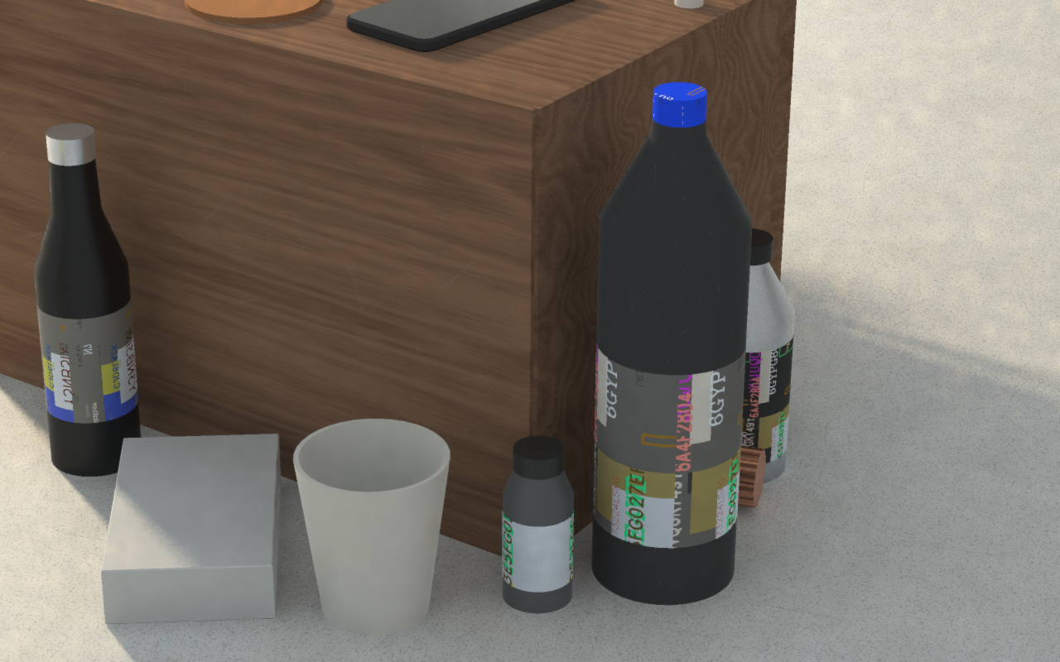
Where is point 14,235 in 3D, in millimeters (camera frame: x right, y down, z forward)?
(-354, -66, 1631)

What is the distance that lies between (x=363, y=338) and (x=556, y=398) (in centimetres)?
13.1

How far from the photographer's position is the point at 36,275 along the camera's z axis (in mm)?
1516

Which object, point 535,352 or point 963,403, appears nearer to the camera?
point 535,352

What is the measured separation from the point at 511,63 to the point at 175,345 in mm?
329

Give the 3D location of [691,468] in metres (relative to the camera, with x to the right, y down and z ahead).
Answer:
(0.095, 0.080, 1.387)

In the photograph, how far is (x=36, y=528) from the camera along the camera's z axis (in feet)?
4.929

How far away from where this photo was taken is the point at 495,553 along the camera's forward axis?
4.847 feet

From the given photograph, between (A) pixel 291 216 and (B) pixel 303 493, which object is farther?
(A) pixel 291 216

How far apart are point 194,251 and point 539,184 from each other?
11.30 inches

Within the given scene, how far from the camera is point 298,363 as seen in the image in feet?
4.976

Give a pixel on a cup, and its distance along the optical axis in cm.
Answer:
(373, 529), 135.1 cm

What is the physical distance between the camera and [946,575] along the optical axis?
1.459 meters

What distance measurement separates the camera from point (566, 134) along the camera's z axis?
4.485ft

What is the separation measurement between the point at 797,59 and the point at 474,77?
0.982 meters

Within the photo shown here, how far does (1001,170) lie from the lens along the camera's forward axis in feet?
6.744

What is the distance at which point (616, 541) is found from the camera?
142.1 centimetres

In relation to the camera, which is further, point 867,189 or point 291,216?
point 867,189
